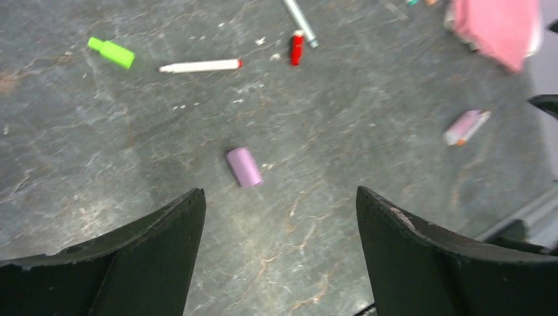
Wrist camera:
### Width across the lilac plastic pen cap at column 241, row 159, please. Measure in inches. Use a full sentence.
The width across the lilac plastic pen cap at column 241, row 159 works out to 1.0in.

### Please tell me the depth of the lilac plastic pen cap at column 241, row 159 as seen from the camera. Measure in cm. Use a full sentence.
The camera sees the lilac plastic pen cap at column 241, row 159 at a depth of 28.4cm.

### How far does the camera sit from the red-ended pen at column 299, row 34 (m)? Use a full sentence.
The red-ended pen at column 299, row 34 appears at a camera distance of 0.332m.

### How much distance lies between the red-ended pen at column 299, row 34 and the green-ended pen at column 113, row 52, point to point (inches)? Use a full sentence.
The green-ended pen at column 113, row 52 lies at a distance from the red-ended pen at column 299, row 34 of about 7.7in.

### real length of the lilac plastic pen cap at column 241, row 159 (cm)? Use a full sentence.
From one end to the other, the lilac plastic pen cap at column 241, row 159 is roughly 4.0cm.

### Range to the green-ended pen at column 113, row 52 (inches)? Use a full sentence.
The range from the camera to the green-ended pen at column 113, row 52 is 9.8in.

